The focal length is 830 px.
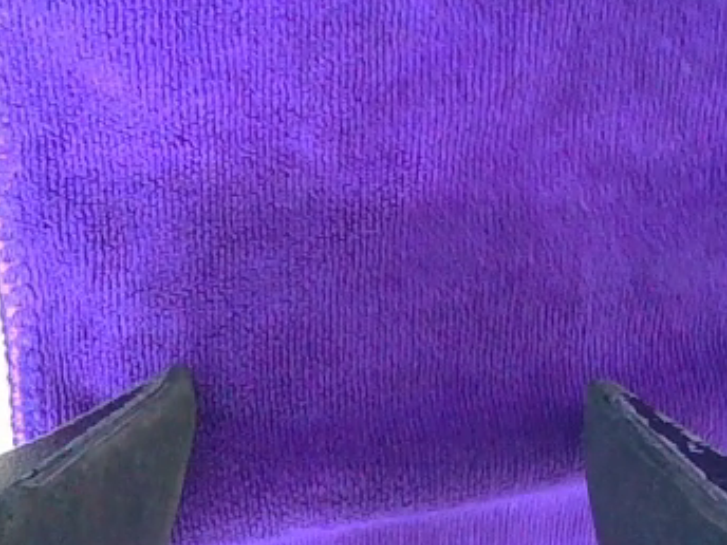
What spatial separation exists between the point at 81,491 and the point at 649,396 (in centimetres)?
10.5

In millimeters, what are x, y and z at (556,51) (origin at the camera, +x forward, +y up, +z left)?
(133, 36, -31)

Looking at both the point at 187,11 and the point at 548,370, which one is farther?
the point at 548,370

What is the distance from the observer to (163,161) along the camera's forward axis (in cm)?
13.2

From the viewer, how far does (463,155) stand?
0.137 meters

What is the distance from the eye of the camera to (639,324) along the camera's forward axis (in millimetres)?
152

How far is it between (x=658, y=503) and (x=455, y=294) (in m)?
0.056

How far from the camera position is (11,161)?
0.430 feet

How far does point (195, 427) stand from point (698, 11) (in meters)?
0.111

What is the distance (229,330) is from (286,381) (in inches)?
0.53

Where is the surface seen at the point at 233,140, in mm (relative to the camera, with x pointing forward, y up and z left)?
(132, 21, 20)

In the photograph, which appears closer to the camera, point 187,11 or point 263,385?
point 187,11

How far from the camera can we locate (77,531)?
0.341 ft

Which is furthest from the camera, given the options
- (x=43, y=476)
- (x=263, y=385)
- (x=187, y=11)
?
(x=263, y=385)

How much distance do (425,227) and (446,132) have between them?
16 mm

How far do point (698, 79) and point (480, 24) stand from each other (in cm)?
3.9

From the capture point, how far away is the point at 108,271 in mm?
138

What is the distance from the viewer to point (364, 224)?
139 millimetres

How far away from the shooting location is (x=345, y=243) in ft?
0.460

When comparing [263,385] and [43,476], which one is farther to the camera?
[263,385]

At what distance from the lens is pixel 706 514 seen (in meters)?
0.083

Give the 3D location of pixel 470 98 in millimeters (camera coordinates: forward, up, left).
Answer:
(134, 28, -17)

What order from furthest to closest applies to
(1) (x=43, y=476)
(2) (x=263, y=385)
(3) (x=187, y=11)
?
(2) (x=263, y=385) > (3) (x=187, y=11) > (1) (x=43, y=476)
